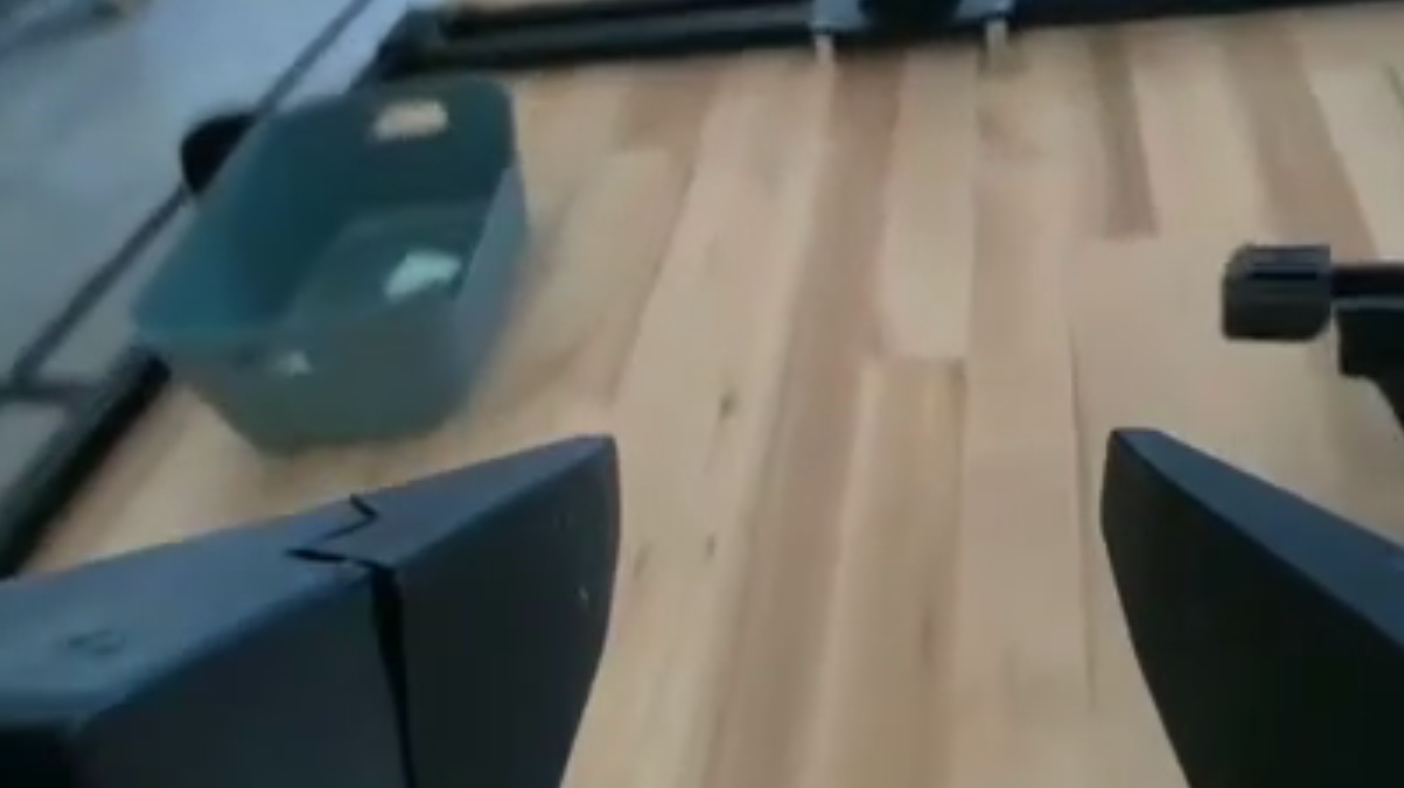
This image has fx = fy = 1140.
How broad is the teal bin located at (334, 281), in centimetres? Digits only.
17.8
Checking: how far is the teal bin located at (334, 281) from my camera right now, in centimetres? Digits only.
61.5
